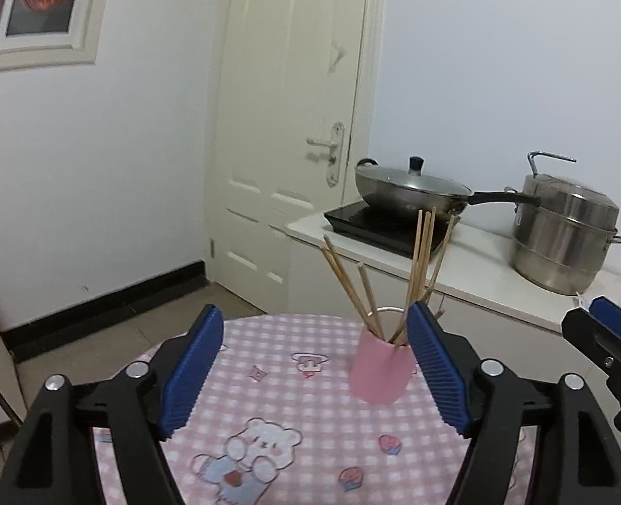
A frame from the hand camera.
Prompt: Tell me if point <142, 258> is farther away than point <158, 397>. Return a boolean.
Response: True

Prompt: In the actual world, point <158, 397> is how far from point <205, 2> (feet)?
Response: 6.2 feet

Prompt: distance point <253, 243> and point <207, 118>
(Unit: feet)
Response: 2.4 feet

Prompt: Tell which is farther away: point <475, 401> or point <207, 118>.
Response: Point <207, 118>

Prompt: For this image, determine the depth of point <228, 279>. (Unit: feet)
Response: 5.9 feet

